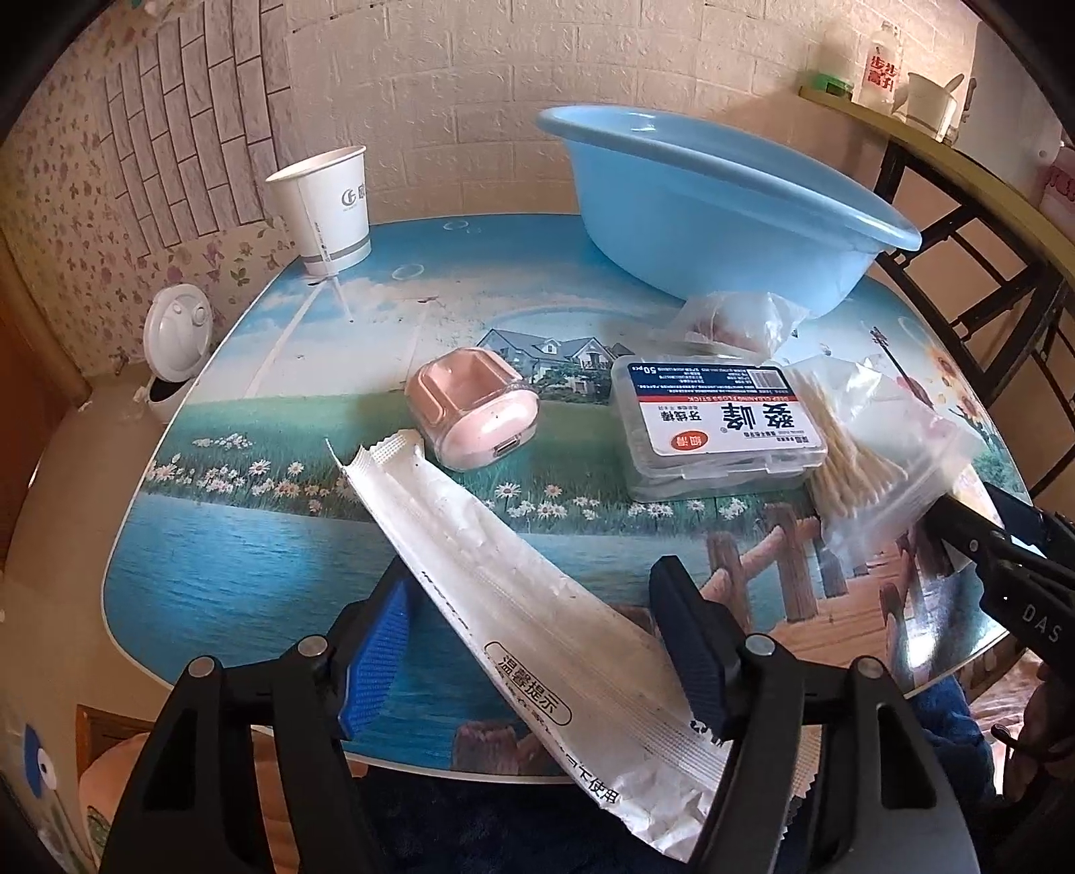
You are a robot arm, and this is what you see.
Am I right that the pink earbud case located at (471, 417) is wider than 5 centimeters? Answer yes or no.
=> No
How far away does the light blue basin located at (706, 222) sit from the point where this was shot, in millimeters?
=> It's 157 millimeters away.
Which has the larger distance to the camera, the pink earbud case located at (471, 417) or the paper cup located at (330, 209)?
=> The paper cup is deeper.
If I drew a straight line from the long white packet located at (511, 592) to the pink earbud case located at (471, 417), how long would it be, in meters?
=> ~0.055 meters
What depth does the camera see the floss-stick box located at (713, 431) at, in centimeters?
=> Approximately 12.9 centimeters.
